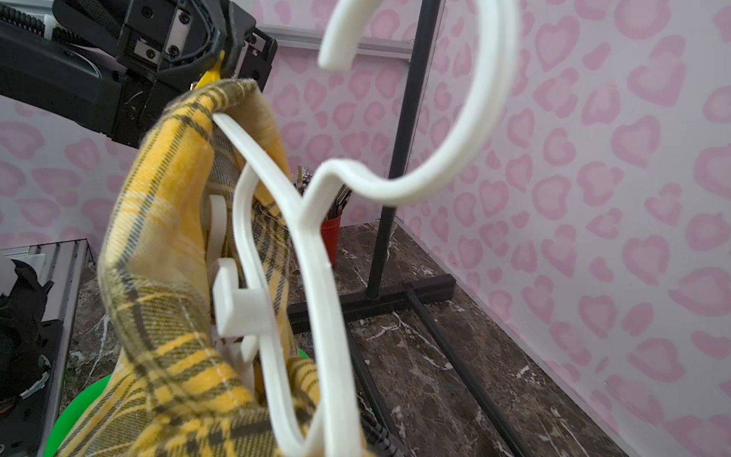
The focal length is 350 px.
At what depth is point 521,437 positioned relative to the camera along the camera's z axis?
50.8 centimetres

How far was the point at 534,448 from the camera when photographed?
1.627 ft

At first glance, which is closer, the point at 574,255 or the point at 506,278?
the point at 574,255

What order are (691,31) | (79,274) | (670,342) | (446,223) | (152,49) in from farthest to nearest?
(446,223) → (79,274) → (670,342) → (691,31) → (152,49)

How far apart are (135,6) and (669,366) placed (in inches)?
27.90

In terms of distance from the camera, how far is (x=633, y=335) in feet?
1.745

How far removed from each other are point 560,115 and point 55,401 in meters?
0.835

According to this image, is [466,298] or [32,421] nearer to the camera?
[32,421]

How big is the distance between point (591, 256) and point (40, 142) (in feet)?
3.081

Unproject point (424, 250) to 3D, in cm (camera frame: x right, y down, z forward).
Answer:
(14.6, 5.3, 88.4)

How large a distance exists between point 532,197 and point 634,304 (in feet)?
0.718

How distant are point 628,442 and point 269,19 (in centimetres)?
89.6

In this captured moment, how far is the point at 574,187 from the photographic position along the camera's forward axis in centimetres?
58.4

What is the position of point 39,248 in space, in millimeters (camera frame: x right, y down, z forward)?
(-631, 36, 633)

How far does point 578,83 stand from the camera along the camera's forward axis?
56.5cm

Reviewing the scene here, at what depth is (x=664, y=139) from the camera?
484 mm

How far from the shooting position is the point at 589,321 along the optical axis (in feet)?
1.914

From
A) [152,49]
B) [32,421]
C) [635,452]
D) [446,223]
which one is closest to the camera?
[152,49]

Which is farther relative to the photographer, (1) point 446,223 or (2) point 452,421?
(1) point 446,223

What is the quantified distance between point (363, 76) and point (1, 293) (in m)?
0.711

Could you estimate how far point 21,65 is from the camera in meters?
0.251

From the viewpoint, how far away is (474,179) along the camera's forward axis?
0.757 meters

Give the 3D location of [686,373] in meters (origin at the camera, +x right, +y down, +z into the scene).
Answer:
(0.428, 0.181, 0.482)
